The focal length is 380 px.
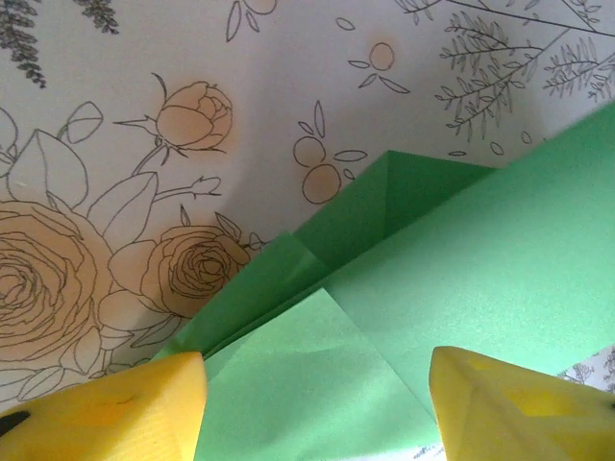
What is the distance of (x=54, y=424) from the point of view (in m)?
0.062

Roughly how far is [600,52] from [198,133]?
0.162 meters

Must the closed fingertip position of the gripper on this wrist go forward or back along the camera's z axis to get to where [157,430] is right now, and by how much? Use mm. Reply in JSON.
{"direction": "back", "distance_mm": 26}

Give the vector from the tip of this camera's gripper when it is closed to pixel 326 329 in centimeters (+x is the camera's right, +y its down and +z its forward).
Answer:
(0.3, -0.7, 1.1)

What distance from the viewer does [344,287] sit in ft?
0.340

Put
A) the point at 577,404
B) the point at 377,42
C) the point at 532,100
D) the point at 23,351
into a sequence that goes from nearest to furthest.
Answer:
1. the point at 577,404
2. the point at 23,351
3. the point at 377,42
4. the point at 532,100

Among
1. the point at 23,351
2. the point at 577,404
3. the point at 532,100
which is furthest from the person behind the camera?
the point at 532,100

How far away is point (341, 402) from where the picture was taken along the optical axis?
11.5 centimetres

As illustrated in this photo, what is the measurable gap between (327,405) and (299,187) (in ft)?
0.218

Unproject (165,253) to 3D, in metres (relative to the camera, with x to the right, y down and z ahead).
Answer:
(-0.038, 0.006, 0.097)

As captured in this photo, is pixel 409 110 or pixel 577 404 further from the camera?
pixel 409 110

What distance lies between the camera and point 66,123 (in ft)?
0.275

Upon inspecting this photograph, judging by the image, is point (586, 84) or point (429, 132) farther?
point (586, 84)

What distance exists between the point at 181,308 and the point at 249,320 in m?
0.019

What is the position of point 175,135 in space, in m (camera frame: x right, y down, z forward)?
(-0.034, -0.024, 0.093)

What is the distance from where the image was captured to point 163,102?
91 mm

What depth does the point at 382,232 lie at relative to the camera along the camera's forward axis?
12.0cm

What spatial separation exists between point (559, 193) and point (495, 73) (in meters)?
0.050

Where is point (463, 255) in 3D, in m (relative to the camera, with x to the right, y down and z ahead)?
(0.045, 0.007, 0.109)

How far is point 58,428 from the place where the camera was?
0.060 m

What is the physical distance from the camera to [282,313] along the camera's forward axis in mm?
99

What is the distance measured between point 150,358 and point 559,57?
0.176 m

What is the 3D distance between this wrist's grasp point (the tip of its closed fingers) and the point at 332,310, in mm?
16

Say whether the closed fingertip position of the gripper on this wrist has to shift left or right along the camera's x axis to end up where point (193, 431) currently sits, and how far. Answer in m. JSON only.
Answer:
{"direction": "left", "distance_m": 0.029}

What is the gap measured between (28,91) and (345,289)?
0.088 metres

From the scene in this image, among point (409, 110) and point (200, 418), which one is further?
point (409, 110)

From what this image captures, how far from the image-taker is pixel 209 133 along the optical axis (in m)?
0.096
